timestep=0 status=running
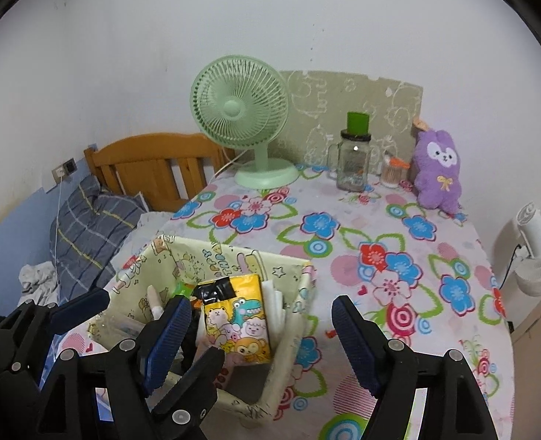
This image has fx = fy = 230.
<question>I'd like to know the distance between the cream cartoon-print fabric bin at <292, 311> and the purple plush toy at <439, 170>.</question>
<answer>0.495 metres</answer>
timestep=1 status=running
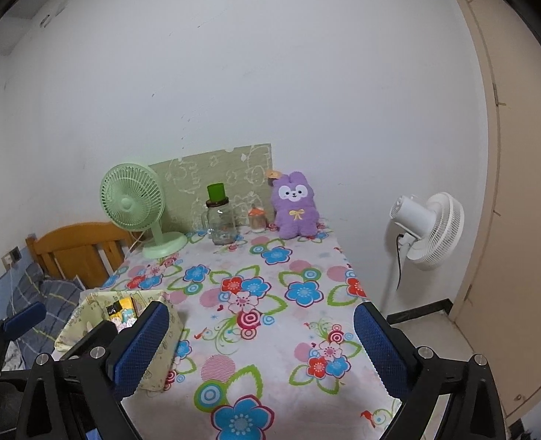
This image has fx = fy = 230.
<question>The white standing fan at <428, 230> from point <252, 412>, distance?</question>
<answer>0.727 metres</answer>
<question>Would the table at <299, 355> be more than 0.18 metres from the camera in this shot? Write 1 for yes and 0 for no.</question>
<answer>1</answer>
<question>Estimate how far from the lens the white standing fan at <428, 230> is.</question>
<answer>0.632 metres</answer>
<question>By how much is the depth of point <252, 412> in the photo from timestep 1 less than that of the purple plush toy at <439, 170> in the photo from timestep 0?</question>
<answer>0.199 metres</answer>
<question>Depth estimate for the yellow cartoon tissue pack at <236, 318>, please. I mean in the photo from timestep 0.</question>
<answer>0.162 metres</answer>
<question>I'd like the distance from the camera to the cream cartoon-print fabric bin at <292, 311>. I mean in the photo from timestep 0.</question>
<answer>0.174 metres</answer>
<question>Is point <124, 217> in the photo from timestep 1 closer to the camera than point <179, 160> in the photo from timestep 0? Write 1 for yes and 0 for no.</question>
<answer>1</answer>
